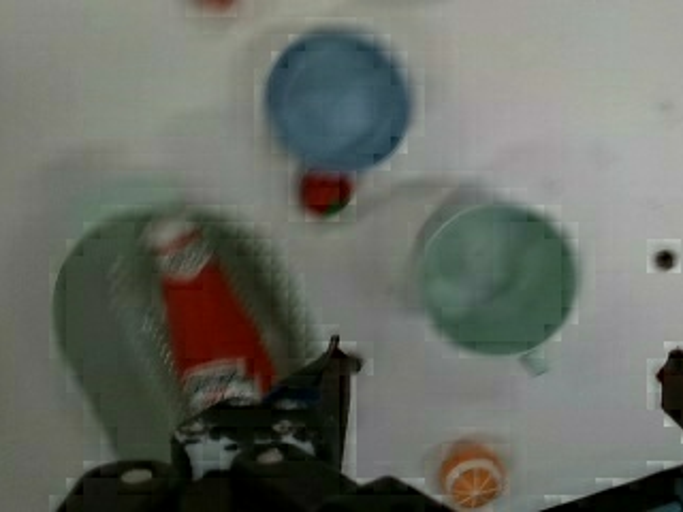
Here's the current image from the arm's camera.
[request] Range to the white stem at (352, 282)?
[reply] This photo doesn't show any white stem.
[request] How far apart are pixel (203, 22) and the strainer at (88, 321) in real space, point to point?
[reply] 25.4cm
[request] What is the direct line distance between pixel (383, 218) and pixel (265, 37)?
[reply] 17.1cm
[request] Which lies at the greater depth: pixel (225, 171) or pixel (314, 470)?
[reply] Pixel (225, 171)
